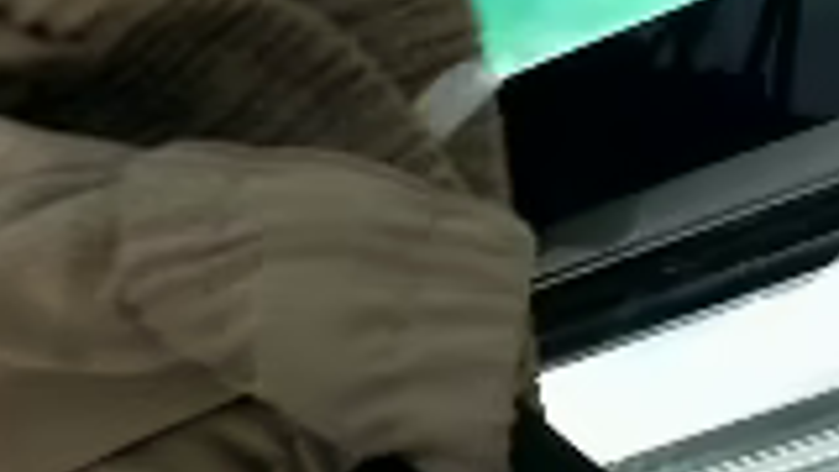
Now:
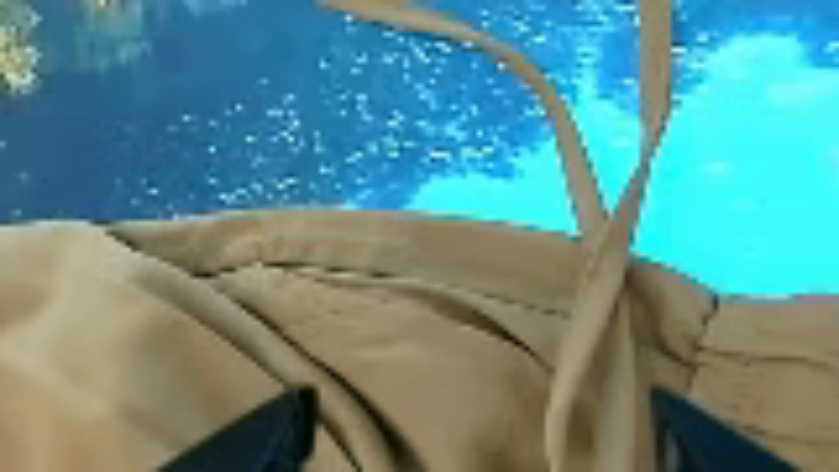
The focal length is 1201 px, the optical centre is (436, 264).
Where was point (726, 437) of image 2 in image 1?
on the gripper
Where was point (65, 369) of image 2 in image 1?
out of view
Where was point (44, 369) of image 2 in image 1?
out of view
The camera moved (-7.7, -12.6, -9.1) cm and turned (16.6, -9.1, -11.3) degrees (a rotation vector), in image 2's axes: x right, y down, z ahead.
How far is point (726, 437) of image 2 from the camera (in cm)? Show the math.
In image 1: it moves with the camera, so can't triangulate
Depth ≈ 14.7 cm
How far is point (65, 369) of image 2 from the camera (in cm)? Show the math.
In image 1: out of view, so can't triangulate
Depth ≈ 37.9 cm
